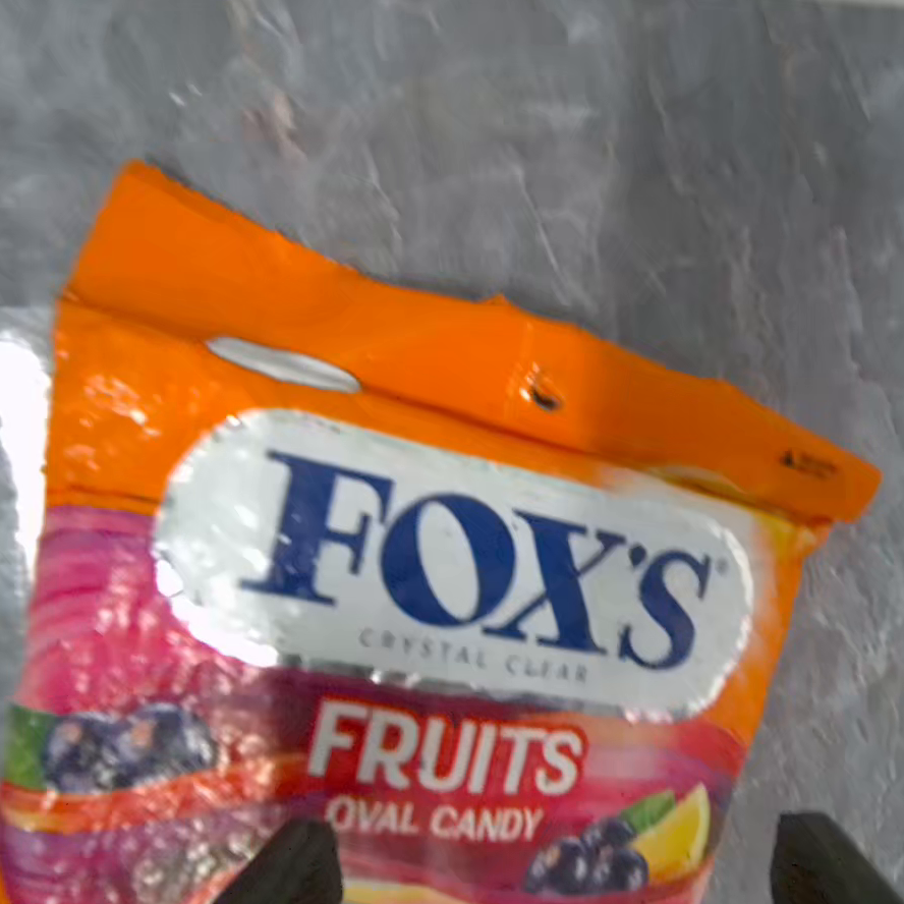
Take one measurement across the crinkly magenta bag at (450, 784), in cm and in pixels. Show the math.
Physical span ≈ 12.4 cm
Edges: (29, 628), (706, 879)
Apparent span = √((706 - 29)² + (879 - 628)²) = 722 px
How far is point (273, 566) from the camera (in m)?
0.101
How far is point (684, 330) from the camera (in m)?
0.135
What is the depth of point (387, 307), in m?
0.108
